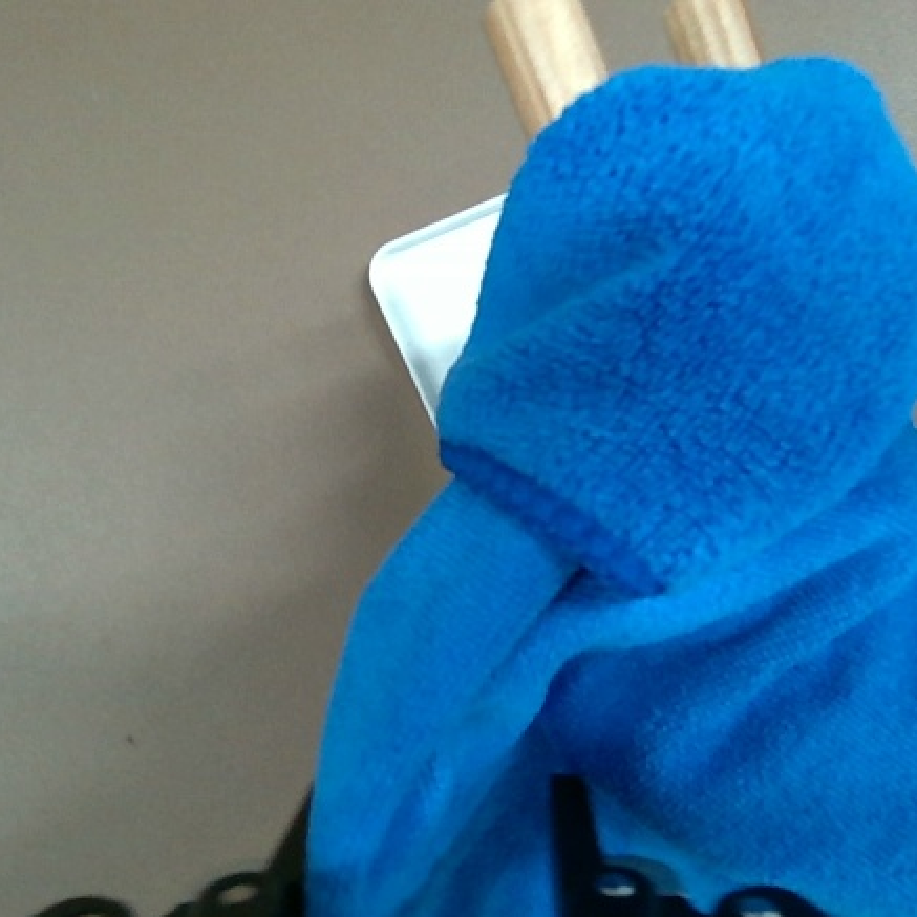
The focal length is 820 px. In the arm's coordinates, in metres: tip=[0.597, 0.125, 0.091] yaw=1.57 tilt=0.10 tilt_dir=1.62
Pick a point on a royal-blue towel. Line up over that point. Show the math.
Royal-blue towel: pixel (748, 527)
Where the gripper would land: (450, 820)
Offset right in the picture ≈ 0.038 m
Offset up in the picture ≈ 0.064 m
Picture right, in the arm's axes = (cos(yaw), sin(yaw)) = (cos(1.57), sin(1.57)) = (0.001, 1.000)
Picture up, in the arm's axes = (-sin(yaw), cos(yaw)) = (-1.000, 0.001)
Move = offset right × picture right + offset up × picture up = 0.038 × (0.001, 1.000) + 0.064 × (-1.000, 0.001) = (-0.064, 0.038) m
New position = tip + move = (0.597, 0.125) + (-0.064, 0.038) = (0.533, 0.163) m
Distance to move = √((-0.064)² + 0.038²) = 0.074 m
Lined up before the move (within 0.02 m)? 0.074 ≥ 0.02, so no
